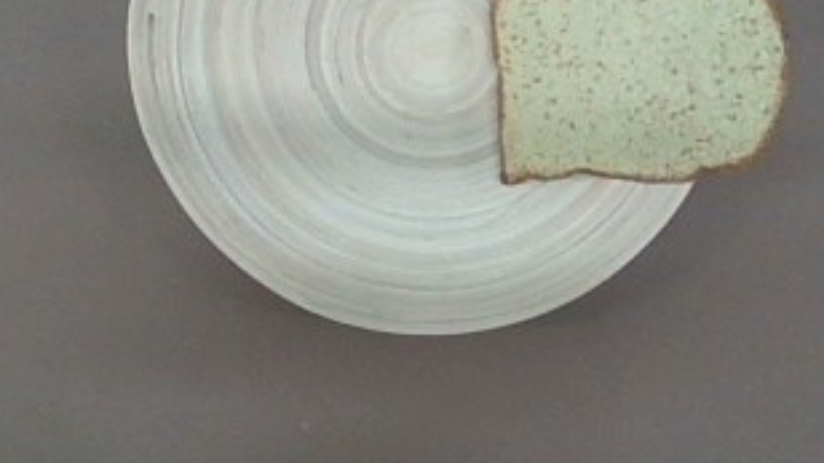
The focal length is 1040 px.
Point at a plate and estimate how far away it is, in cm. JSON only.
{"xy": [338, 89], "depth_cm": 54.8}
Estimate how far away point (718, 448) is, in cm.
61.3
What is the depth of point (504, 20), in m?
0.519
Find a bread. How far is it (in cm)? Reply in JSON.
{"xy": [638, 68], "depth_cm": 50.5}
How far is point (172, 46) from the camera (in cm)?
52.3
